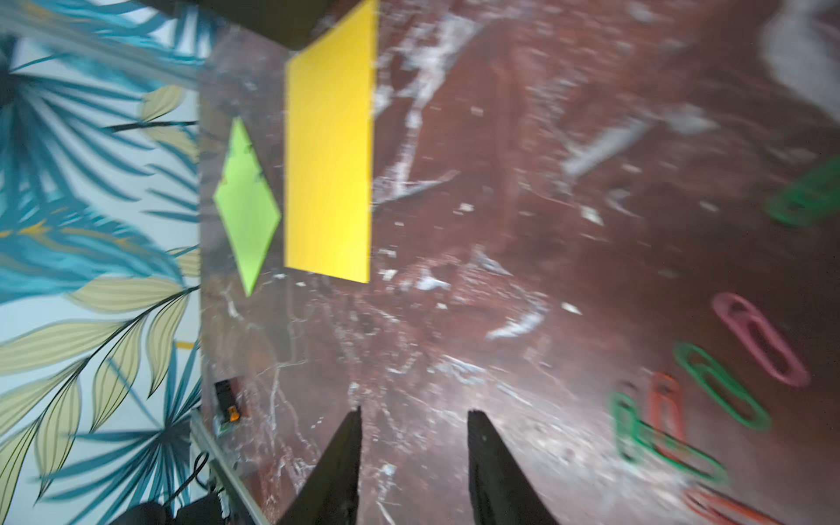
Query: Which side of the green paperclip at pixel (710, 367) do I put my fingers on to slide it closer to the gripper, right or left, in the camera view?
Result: right
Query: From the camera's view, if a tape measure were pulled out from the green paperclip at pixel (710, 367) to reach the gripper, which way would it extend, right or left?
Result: left
